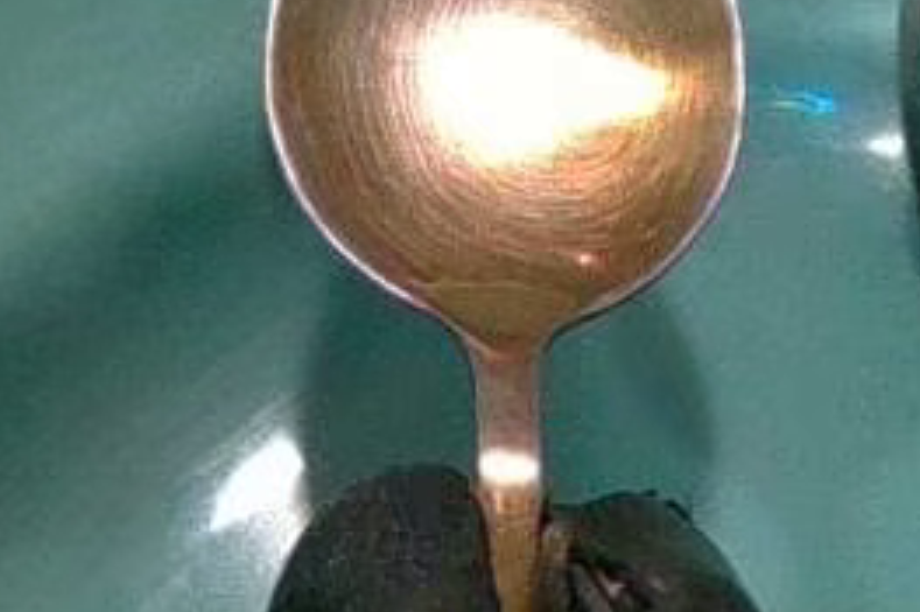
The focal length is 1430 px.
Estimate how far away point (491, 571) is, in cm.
8.8
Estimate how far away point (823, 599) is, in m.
0.126
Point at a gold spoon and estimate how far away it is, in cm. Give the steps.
Pixel: (498, 33)
Endpoints: (373, 277), (741, 114)
Apparent span = √((741 − 373)² + (277 − 114)²) = 402 px
True span ≈ 3.2 cm
Distance from the camera = focal length × true span / apparent span = 1430 × 3.2 / 402 = 11.4 cm
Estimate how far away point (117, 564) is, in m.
0.126
